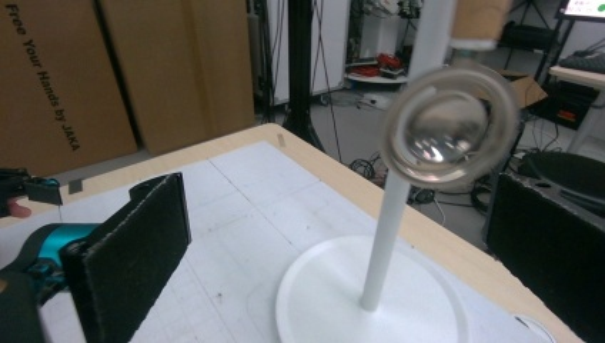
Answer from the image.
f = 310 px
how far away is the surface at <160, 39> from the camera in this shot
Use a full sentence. Relative to the camera, the surface at <160, 39> sits at a depth of 161.4cm.
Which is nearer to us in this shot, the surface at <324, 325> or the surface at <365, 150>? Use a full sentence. Of the surface at <324, 325> and the surface at <365, 150>, the camera is closer to the surface at <324, 325>.
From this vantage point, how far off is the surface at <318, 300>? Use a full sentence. Relative to the camera, the surface at <318, 300> sits at a depth of 34.4cm.
